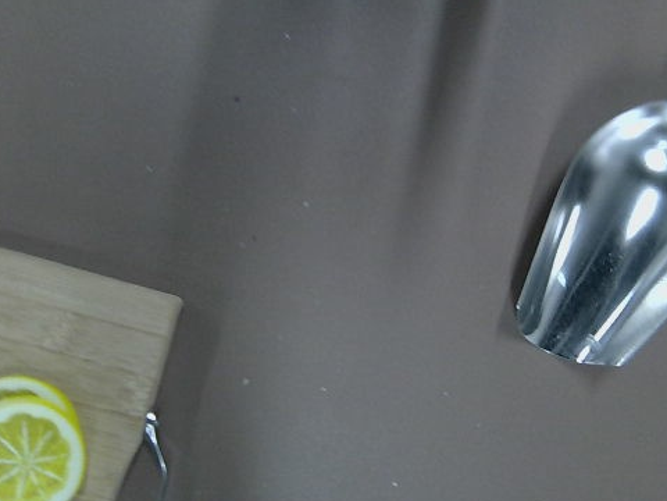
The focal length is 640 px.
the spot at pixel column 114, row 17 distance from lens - 35.2 cm
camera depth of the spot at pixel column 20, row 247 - 35.1 cm
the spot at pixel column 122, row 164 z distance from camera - 35.3 cm
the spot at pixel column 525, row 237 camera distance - 36.1 cm
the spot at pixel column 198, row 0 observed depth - 35.3 cm
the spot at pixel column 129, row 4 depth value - 35.2 cm
